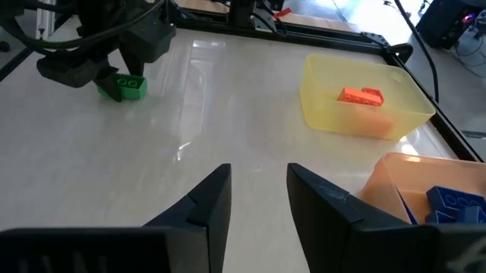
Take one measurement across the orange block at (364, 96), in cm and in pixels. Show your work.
Actual size ≈ 7.0 cm
Edge pixels: (341, 93), (381, 99)
Apparent size = √((381 - 341)² + (99 - 93)²) = 40 px
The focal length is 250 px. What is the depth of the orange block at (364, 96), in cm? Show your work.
Distance = focal length · actual size / apparent size = 250 · 7.0 / 40 = 43.8 cm
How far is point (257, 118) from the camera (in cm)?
38.9
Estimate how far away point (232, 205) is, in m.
0.285
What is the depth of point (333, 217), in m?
0.067
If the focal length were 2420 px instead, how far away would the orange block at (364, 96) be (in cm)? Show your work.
Distance = focal length · actual size / apparent size = 2420 · 7.0 / 40 = 423.5 cm
